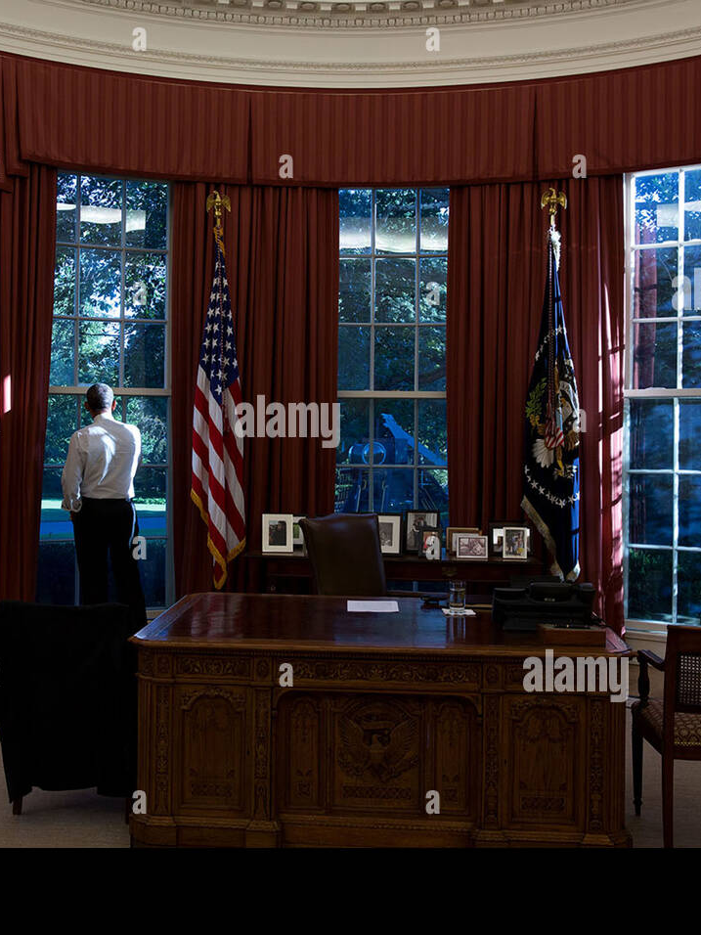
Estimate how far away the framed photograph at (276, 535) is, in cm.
629.3
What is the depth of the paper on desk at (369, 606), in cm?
435.2
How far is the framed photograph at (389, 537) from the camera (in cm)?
630.9
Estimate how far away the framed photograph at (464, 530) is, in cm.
617.2
